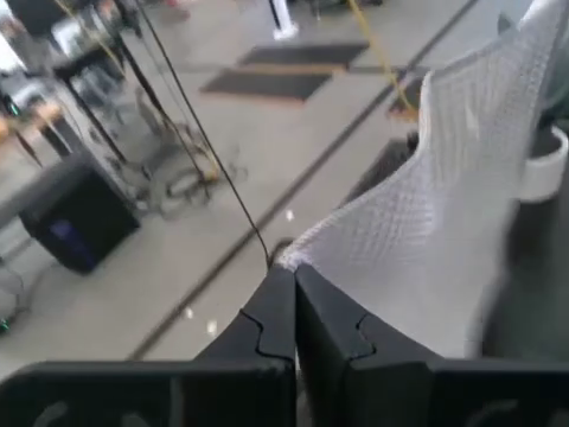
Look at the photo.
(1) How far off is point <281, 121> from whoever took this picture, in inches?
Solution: 110.8
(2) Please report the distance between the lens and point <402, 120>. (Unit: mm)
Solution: 2371
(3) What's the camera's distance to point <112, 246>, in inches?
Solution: 91.9
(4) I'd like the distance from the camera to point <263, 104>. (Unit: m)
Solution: 3.090
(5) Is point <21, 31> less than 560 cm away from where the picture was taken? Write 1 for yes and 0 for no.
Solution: 1
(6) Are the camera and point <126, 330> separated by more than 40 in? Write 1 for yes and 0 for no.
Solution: 1
